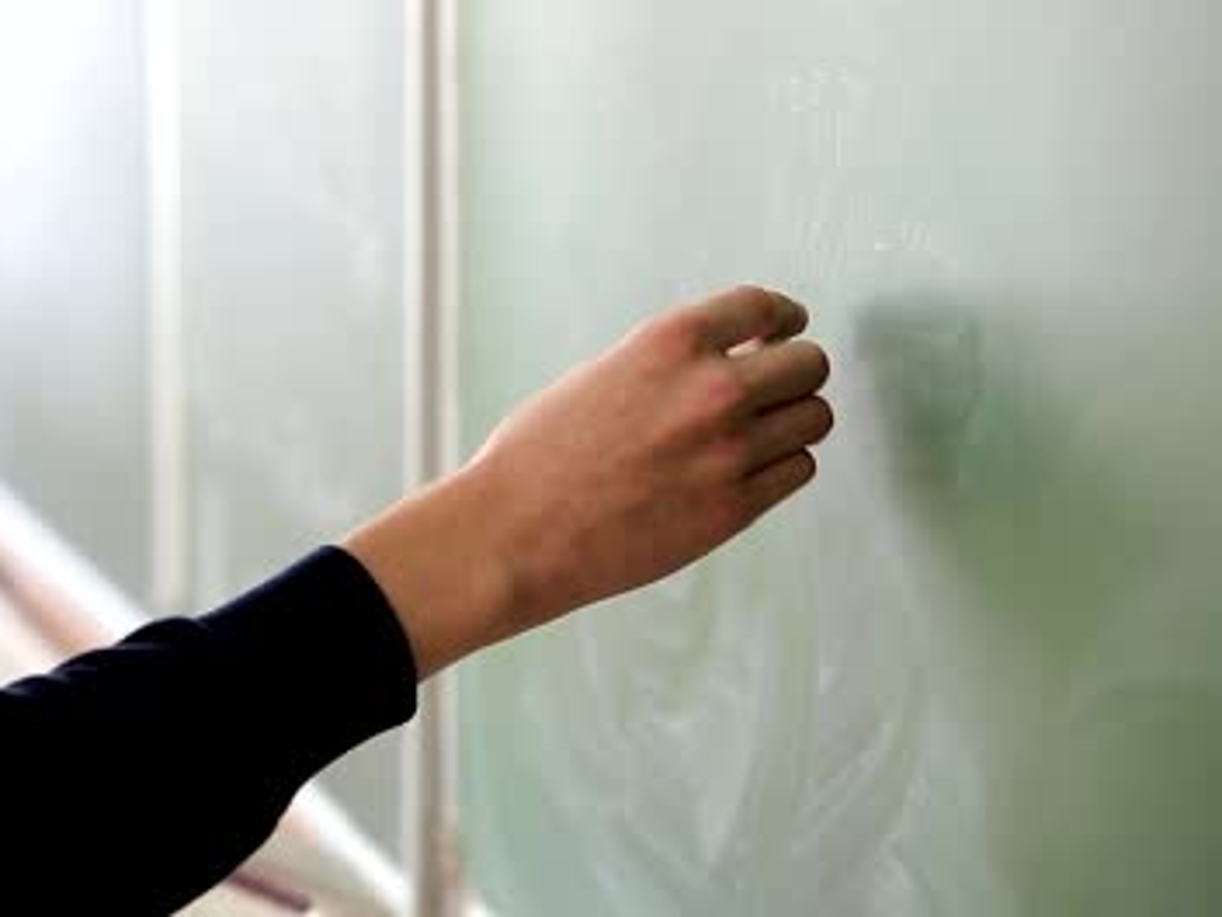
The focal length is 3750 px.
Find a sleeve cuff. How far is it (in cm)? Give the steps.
Position in the image: (321, 654)
Opposite edges: (269, 581), (376, 731)
Size in the image = sqrt((376 - 269)**2 + (731 - 581)**2) = 184 px
Real size ~ 7.2 cm
Distance = focal length * real size / size in the image = 3750 * 7.2 / 184 = 146.7 cm
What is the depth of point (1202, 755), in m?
1.49
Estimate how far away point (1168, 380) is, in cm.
147.8
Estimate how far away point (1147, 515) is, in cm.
150.1
